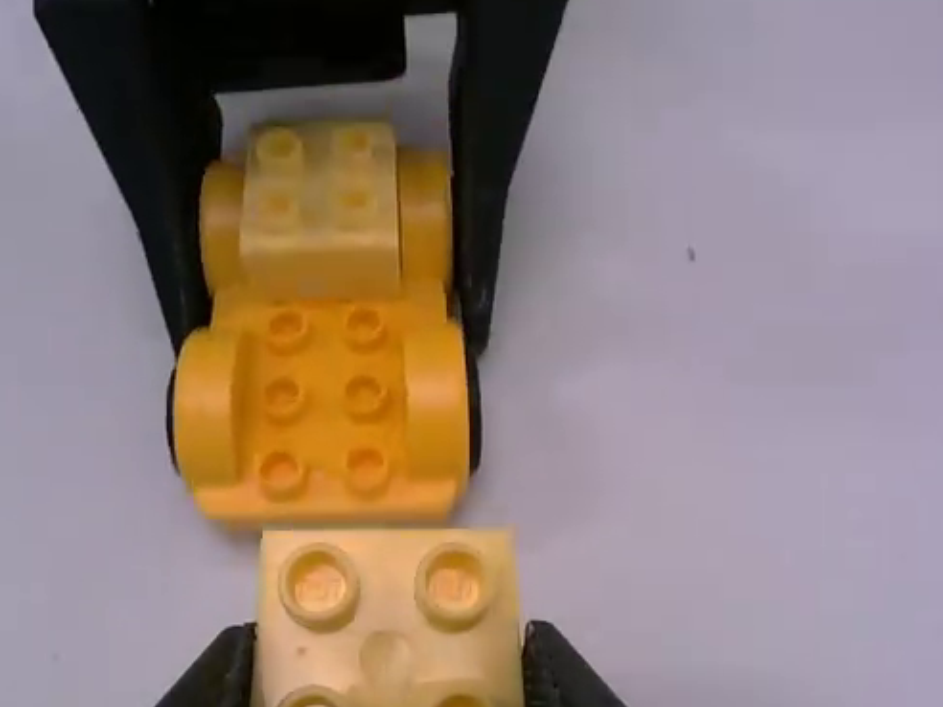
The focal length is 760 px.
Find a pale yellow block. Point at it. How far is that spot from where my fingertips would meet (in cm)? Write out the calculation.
Where the fingertips would meet: at (393, 669), depth ~ 9.5 cm
Pale yellow block: at (319, 221), depth ~ 15.1 cm
Forward = object depth - fingertip depth = 15.1 - 9.5 = 5.6 cm
Right of the fingertips ~ -1.4 cm
Down from the fingertips ~ -6.9 cm
Total distance = sqrt(forward**2 + right**2 + down**2) = sqrt(5.6**2 + (-1.4)**2 + (-6.9)**2) = 9.0 cm
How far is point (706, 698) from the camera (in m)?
0.140
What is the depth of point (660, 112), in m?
0.219
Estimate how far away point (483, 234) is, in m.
0.158
